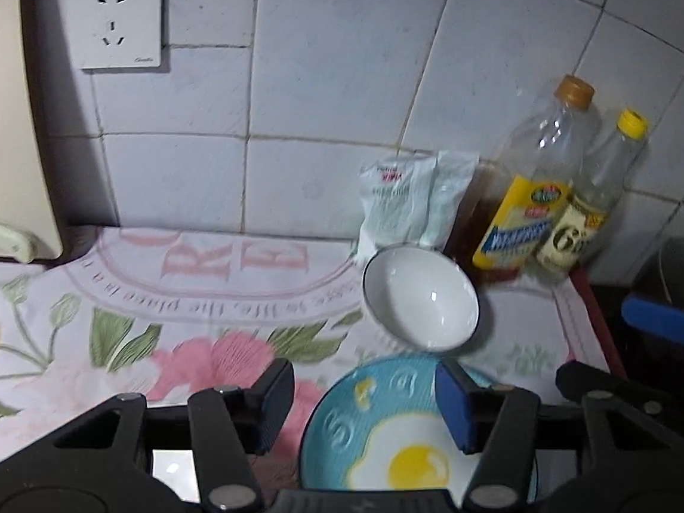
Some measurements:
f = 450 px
In the camera view, which way is the smaller bowl at (x=417, y=292) from the wall socket: left or right? -> Right
compared to the smaller bowl at (x=417, y=292), is the wall socket farther from or closer to the camera? -> Closer
Which vertical direction in the frame gets the smaller bowl at (x=417, y=292) over to the wall socket? -> Up
